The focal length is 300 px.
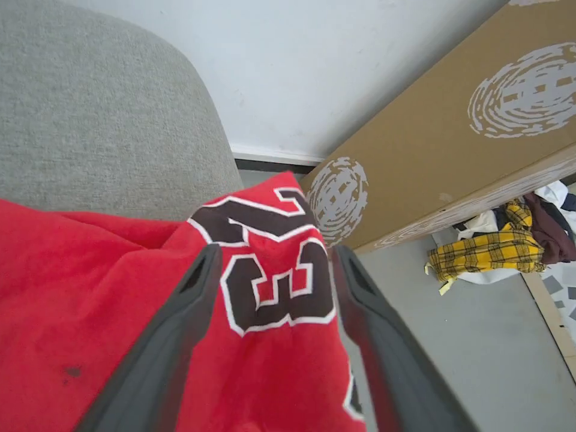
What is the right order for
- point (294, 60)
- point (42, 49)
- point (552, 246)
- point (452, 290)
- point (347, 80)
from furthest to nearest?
1. point (452, 290)
2. point (552, 246)
3. point (347, 80)
4. point (294, 60)
5. point (42, 49)

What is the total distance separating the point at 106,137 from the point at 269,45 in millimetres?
346

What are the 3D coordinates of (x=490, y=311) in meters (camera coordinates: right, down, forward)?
(0.732, 0.346, 1.082)

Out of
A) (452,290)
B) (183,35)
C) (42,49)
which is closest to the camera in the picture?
(42,49)

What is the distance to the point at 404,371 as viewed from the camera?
0.06 m

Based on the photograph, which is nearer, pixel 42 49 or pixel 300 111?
pixel 42 49

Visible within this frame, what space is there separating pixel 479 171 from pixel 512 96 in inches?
4.44

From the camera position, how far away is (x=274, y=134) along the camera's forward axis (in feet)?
2.24

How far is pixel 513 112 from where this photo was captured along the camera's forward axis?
425 millimetres

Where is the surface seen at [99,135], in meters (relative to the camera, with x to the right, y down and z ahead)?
(-0.132, -0.056, 0.200)

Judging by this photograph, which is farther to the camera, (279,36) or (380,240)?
(380,240)

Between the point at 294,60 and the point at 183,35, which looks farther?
the point at 294,60

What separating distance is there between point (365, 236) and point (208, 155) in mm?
446

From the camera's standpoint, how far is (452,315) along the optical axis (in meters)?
0.97

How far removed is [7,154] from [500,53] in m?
0.58

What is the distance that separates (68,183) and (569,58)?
21.77 inches

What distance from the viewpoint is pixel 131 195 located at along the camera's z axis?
0.633 ft

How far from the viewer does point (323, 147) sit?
2.611 ft

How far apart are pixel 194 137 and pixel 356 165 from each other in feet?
1.45

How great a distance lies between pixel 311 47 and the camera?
487 mm

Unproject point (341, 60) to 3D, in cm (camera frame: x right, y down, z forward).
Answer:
(9.5, -27.8, 53.0)

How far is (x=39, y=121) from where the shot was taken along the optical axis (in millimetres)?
179

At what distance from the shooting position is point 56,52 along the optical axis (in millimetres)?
214
